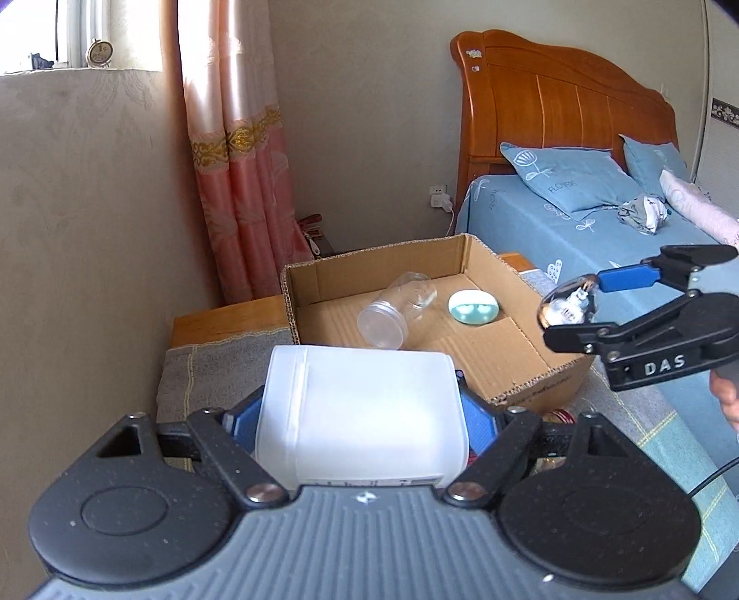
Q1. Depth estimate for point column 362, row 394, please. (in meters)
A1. Somewhere near 0.127 meters.

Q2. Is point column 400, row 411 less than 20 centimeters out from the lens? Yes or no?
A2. Yes

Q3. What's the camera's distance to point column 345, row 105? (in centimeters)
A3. I'd estimate 111.5 centimeters.

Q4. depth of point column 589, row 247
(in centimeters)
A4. That's 79.2 centimeters.

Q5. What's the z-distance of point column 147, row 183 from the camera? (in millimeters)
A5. Approximately 398 millimeters.

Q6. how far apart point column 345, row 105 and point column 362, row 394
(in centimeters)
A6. Best guess: 126.9 centimeters.

